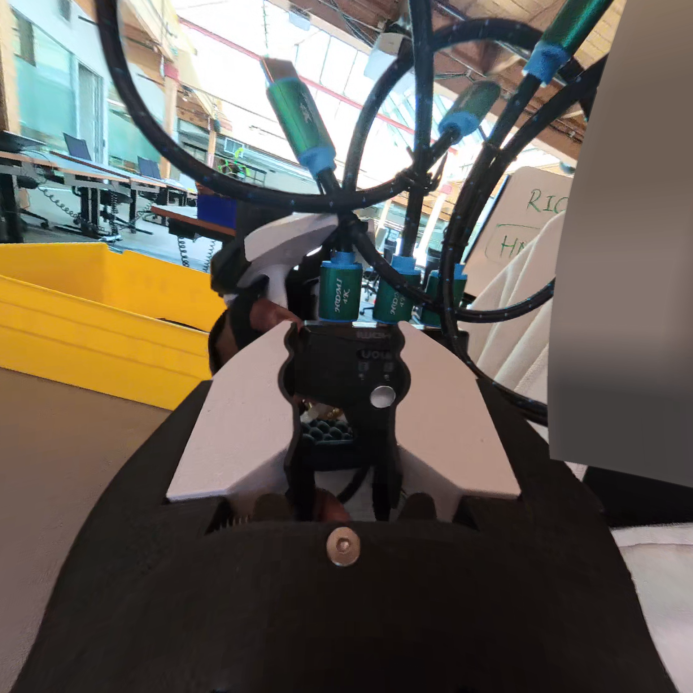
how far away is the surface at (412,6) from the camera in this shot It's about 94 millimetres away.
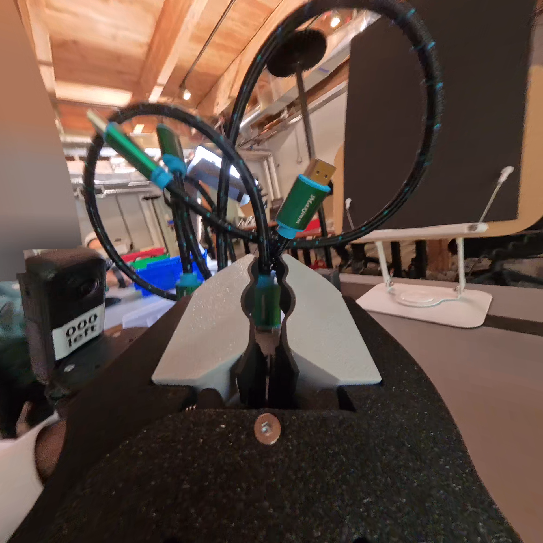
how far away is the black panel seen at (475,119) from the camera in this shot It's about 360 millimetres away.
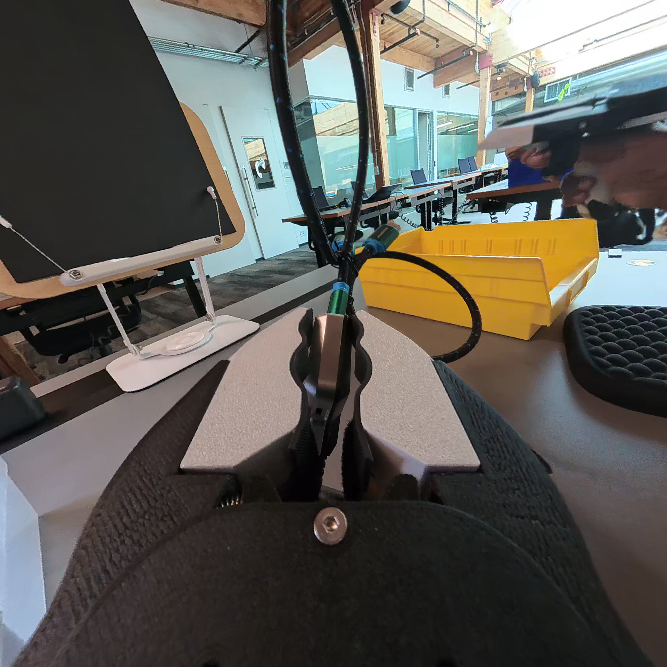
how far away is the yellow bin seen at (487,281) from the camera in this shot It's about 319 millimetres away.
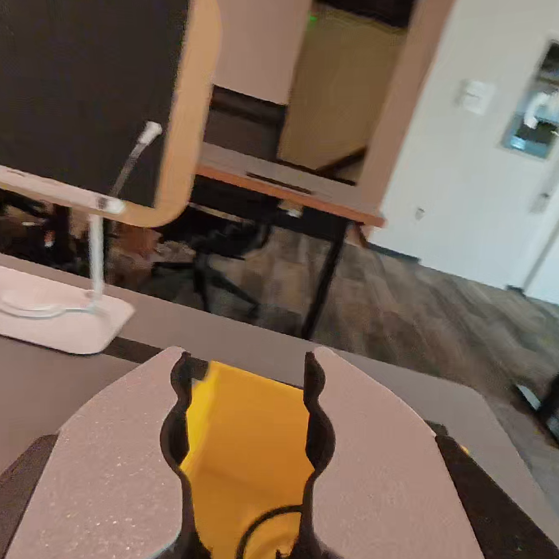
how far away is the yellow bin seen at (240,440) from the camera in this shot It's about 367 millimetres away.
